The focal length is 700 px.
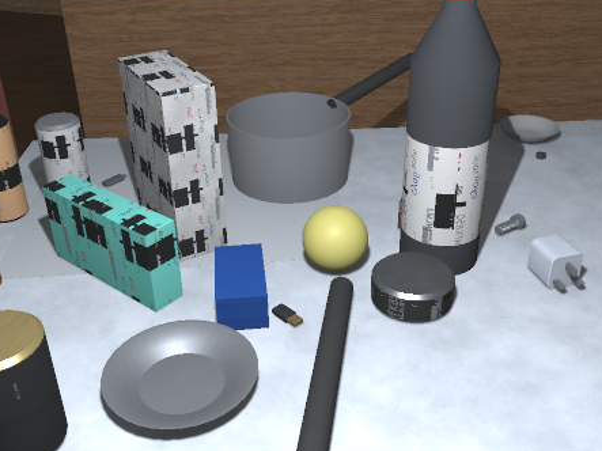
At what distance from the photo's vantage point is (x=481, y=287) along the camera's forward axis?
29.82 inches

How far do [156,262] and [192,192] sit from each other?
0.106 m

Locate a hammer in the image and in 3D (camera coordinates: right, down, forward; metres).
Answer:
(313, 448), at (0.009, 0.171, 0.540)

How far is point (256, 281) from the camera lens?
0.704 metres

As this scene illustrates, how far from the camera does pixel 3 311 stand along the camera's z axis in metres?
0.554

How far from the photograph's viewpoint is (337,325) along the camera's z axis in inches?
26.27

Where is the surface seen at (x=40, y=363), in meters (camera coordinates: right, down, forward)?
(-0.198, 0.105, 0.529)

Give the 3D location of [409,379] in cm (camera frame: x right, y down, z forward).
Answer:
(9.8, 13.9, 63.9)

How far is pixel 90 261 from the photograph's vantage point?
775mm

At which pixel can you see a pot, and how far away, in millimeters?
(296,158), 889 millimeters

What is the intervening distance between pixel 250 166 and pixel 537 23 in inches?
30.95

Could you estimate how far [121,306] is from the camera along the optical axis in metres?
0.739

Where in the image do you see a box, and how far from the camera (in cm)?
(175, 147), 74.0 cm

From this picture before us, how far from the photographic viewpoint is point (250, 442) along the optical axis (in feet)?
1.899

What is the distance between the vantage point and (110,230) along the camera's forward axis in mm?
717
